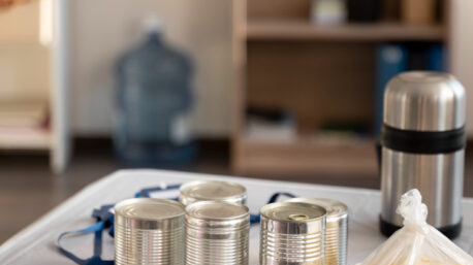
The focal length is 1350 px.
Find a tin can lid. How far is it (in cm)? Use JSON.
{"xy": [149, 209], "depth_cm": 155.5}
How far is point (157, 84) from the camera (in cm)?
425.6
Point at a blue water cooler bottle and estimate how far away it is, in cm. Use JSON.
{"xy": [153, 103], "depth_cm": 429.9}
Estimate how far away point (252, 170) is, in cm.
399.9
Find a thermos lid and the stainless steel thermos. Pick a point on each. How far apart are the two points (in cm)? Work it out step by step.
Thermos lid: at (424, 102), depth ≈ 168.4 cm
Stainless steel thermos: at (423, 147), depth ≈ 170.9 cm
Gap across the image ≈ 5.5 cm
Depth gap = 170.9 − 168.4 = 2.5 cm
Distance = √(gap across the image² + depth gap²) = √(5.5² + 2.5²) = 6.0 cm
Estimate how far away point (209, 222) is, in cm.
144.7
